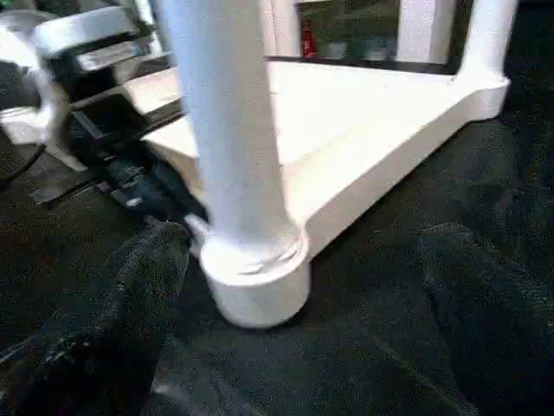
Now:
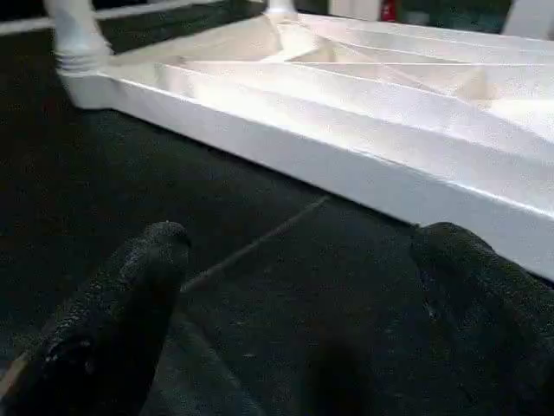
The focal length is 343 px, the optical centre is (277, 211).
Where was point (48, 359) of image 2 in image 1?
on the gripper
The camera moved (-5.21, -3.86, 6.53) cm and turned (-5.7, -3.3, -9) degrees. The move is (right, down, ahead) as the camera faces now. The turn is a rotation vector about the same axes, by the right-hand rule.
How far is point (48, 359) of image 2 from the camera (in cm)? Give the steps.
Match in image 1: it moves with the camera, so can't triangulate
Estimated depth ≈ 5.1 cm
